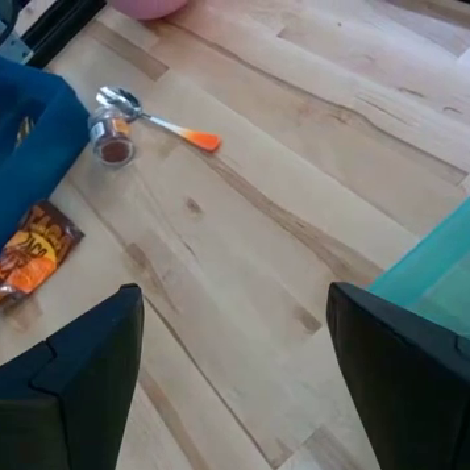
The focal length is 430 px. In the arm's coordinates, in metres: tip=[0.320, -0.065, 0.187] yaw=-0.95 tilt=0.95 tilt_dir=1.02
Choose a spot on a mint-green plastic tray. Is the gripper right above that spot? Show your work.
Mint-green plastic tray: at (462, 278)
Where the gripper would land: (371, 399)
Error right in the picture ≈ 0.065 m
Error up in the picture ≈ 0.068 m
Picture right, in the arm's axes = (cos(yaw), sin(yaw)) = (cos(-0.95), sin(-0.95)) = (0.582, -0.813)
Picture up, in the arm's axes = (-sin(yaw), cos(yaw)) = (0.813, 0.582)
Move = error right × picture right + error up × picture up = 0.065 × (0.582, -0.813) + 0.068 × (0.813, 0.582) = (0.093, -0.013) m
Target = tip + move = (0.320, -0.065) + (0.093, -0.013) = (0.413, -0.078) m
Distance to move = √(0.093² + (-0.013)²) = 0.094 m
Lined up (within 0.02 m)? 0.094 ≥ 0.02, so no
